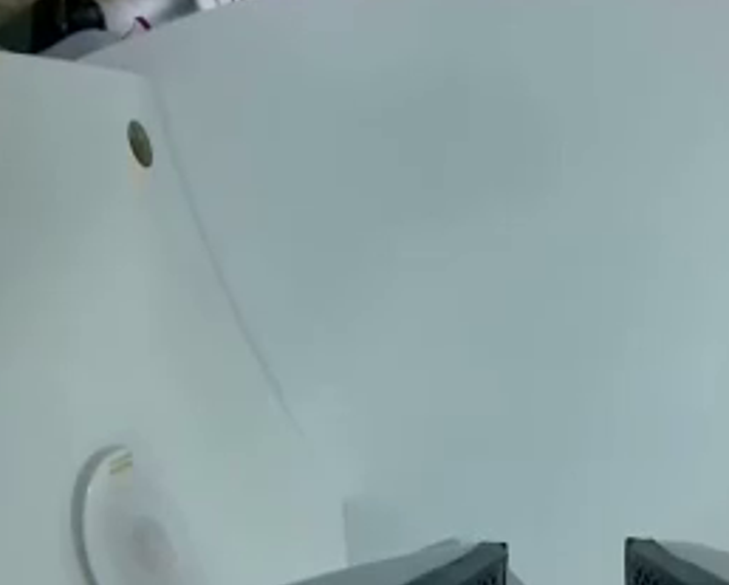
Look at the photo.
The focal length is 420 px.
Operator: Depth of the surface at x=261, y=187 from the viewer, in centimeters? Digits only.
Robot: 70.0
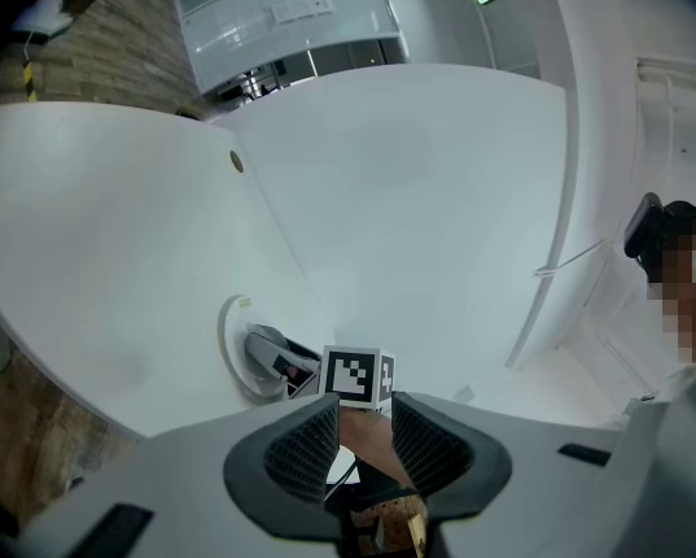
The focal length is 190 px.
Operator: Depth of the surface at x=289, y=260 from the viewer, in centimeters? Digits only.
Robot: 62.7
